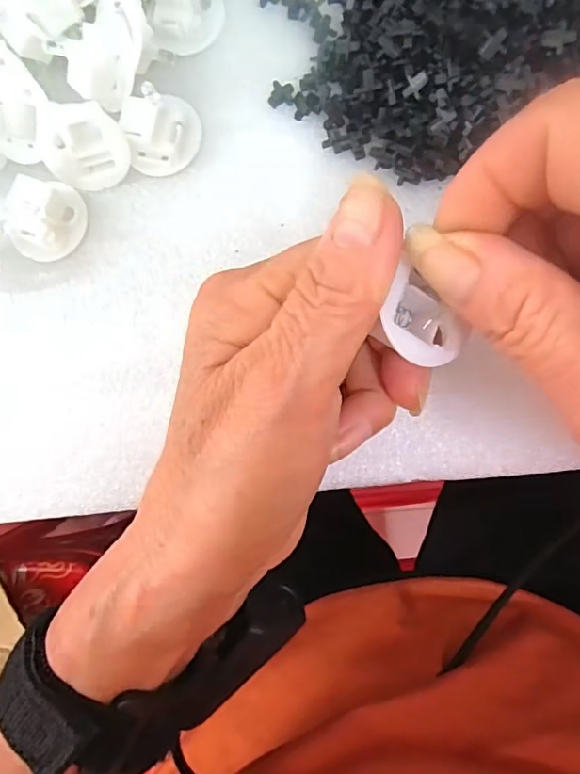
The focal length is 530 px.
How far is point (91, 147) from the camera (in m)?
0.20
